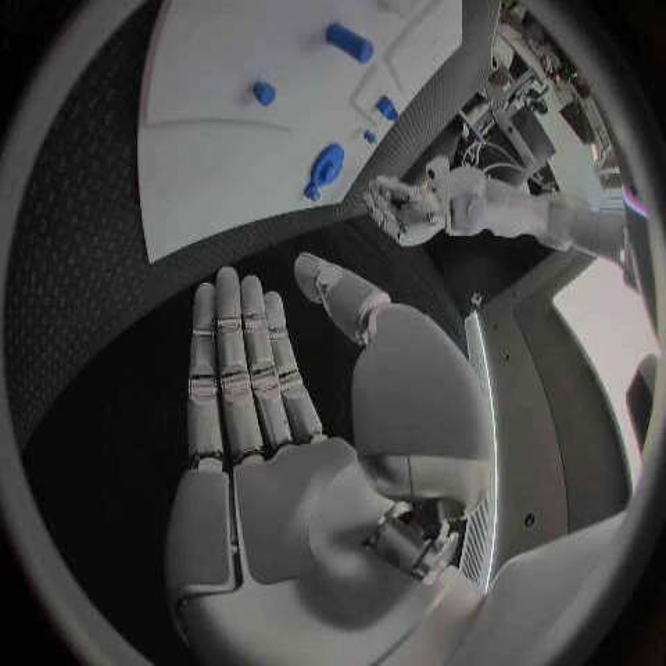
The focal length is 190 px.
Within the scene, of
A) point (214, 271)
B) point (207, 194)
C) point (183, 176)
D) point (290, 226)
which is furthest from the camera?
point (290, 226)

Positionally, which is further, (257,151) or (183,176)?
(257,151)

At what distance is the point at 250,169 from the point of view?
0.513 ft

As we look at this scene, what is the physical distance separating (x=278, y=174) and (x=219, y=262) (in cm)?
13.6

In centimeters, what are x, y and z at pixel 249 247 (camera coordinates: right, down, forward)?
(-13.1, -11.1, 27.9)

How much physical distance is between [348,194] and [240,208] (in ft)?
1.055

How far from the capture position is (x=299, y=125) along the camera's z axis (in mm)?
152

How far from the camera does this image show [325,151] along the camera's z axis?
214 millimetres

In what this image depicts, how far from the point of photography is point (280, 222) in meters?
0.300

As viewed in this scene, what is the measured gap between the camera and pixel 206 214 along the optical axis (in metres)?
0.155

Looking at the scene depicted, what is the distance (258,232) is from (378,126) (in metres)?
0.256

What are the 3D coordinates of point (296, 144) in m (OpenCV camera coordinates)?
(-0.037, -0.175, 0.174)

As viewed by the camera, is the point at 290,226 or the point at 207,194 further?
the point at 290,226

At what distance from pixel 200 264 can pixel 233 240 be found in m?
0.054

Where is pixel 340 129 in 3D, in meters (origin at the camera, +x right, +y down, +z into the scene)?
(0.017, -0.225, 0.199)

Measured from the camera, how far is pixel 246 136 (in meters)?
0.121

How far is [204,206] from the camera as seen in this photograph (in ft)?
0.478

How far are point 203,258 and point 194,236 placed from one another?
49mm

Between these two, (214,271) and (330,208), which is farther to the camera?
(330,208)

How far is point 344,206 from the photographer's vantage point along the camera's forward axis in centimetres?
46.9

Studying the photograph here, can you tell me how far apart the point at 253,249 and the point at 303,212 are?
0.379ft

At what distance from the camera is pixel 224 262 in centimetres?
25.5

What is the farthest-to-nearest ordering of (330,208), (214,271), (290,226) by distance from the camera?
(330,208), (290,226), (214,271)
